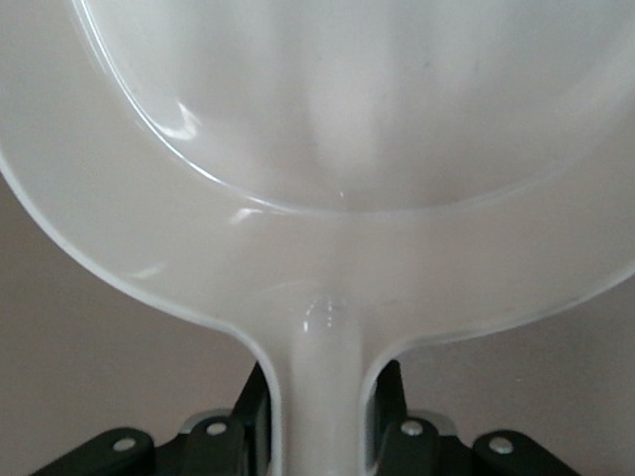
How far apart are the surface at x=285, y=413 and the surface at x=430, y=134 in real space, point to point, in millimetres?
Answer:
102 mm
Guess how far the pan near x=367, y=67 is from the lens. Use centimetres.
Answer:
17.0 cm
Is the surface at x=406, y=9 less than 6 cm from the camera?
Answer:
no
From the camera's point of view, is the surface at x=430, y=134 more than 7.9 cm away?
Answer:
yes
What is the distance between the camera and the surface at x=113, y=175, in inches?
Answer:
6.4 in
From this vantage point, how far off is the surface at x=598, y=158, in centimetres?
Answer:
15.4 cm
